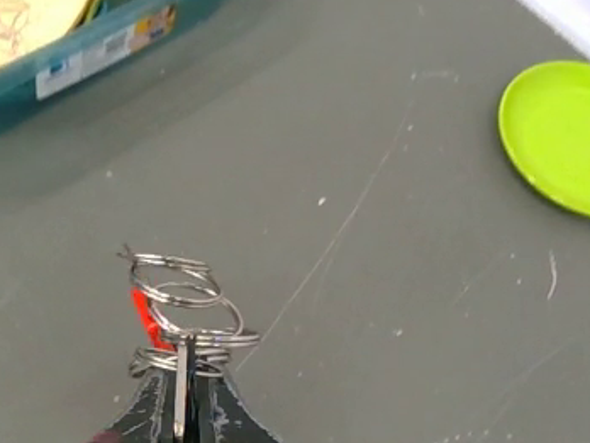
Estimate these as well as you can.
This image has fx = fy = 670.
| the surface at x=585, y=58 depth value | 65 centimetres |
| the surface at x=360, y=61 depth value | 59 centimetres |
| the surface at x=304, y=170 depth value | 52 centimetres |
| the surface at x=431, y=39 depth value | 62 centimetres |
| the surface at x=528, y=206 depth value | 55 centimetres |
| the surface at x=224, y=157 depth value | 52 centimetres |
